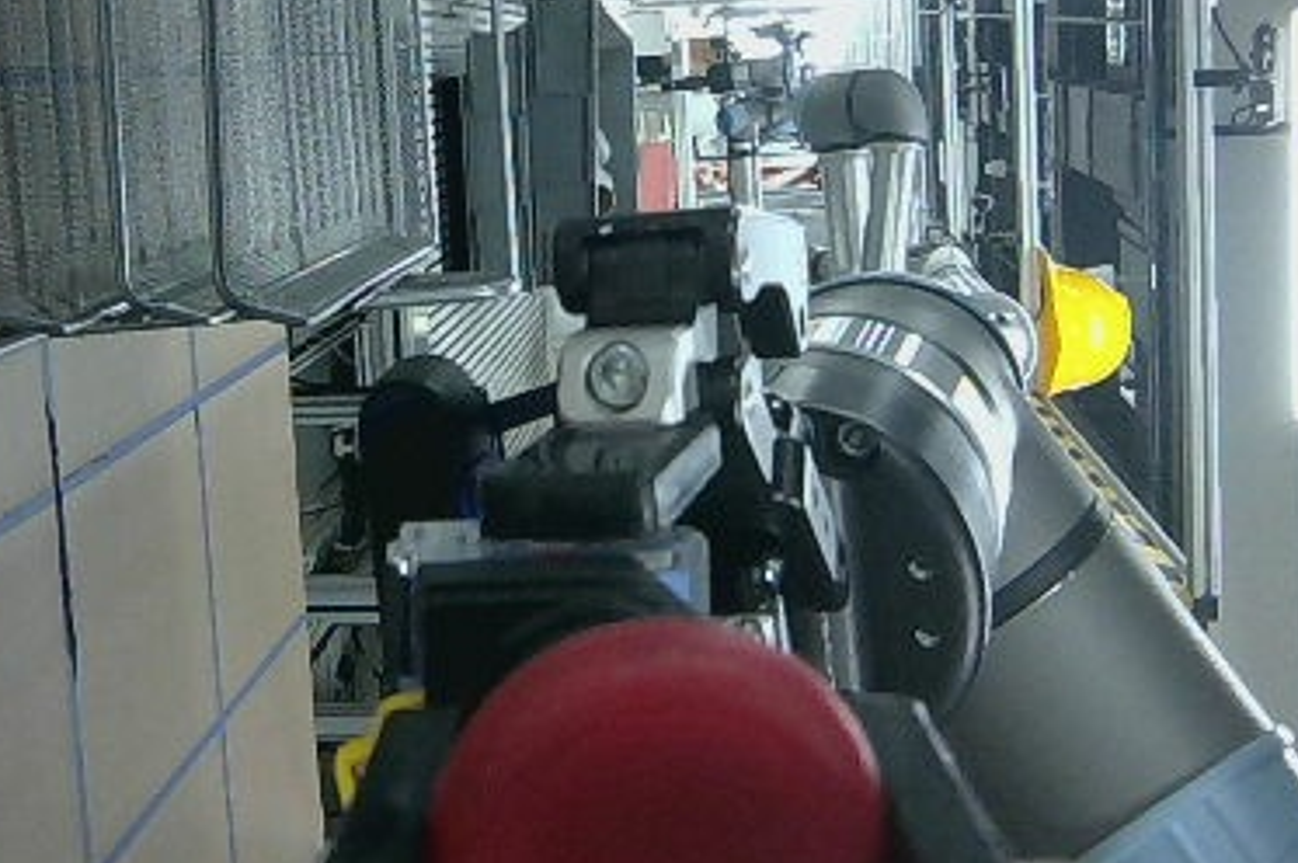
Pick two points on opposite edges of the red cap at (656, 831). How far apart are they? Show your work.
True size: about 3.4 cm
Edges: (433, 831), (885, 831)
Size in pixels = 885 - 433 = 452 px
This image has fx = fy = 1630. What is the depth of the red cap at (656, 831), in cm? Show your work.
Depth = focal length * true size / size in pixels = 1630 * 3.4 / 452 = 12.3 cm
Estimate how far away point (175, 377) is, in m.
1.077
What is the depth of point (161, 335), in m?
1.062
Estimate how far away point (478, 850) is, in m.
0.122
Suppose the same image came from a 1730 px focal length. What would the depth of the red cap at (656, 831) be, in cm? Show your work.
Depth = focal length * true size / size in pixels = 1730 * 3.4 / 452 = 13.0 cm
